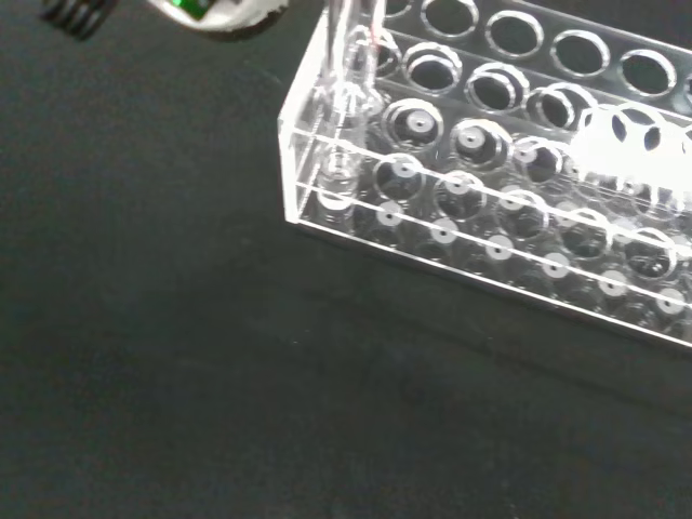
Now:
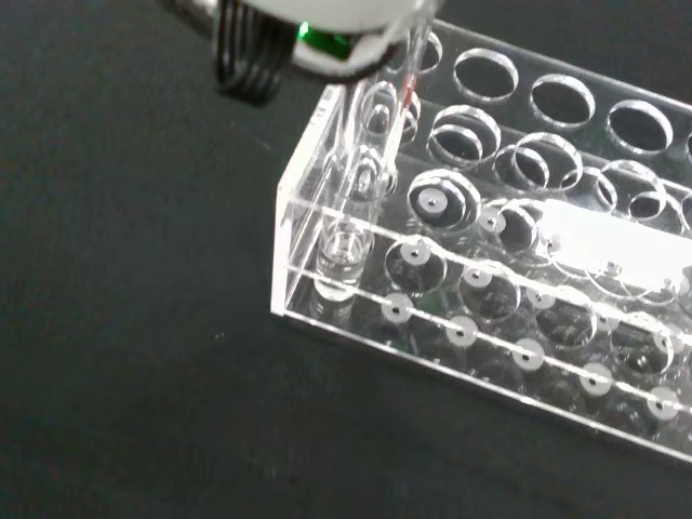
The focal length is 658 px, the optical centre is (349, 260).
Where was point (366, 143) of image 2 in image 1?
[348, 79]
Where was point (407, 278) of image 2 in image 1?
[399, 189]
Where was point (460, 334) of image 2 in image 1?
[442, 234]
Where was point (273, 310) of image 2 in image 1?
[287, 220]
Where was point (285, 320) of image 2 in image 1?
[299, 227]
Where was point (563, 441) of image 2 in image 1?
[528, 315]
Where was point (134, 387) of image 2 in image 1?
[182, 285]
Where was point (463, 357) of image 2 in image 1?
[446, 251]
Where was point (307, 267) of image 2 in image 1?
[313, 183]
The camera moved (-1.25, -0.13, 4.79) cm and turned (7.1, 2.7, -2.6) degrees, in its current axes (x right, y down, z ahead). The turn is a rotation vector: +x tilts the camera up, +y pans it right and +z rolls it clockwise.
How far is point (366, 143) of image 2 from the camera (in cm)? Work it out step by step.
In image 1: (348, 79)
Lens distortion: small
Corrected for the turn = (348, 79) rotated by (-7.1, -2.7, 2.6) degrees = (324, 164)
Disparity in x = 324 - 366 = -42 px
Pixels from centre = 324 - 349 = -25 px
Depth = (focal length × move right - pixels from centre × move ahead) / disparity = (658 × (-1.25) - (-25) × 4.79) / (-42) = (-822.5 - (-119.75)) / (-42) = -702.75 / (-42) = 16.7 cm
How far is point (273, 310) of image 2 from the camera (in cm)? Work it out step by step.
In image 1: (287, 220)
Lens distortion: small
Corrected for the turn = (287, 220) rotated by (-7.1, -2.7, 2.6) degrees = (256, 298)
Disparity in x = 256 - 273 = -17 px
Pixels from centre = 256 - 349 = -93 px
Depth = (focal length × move right - pixels from centre × move ahead) / disparity = (658 × (-1.25) - (-93) × 4.79) / (-17) = (-822.5 - (-445.47)) / (-17) = -377.03 / (-17) = 22.2 cm
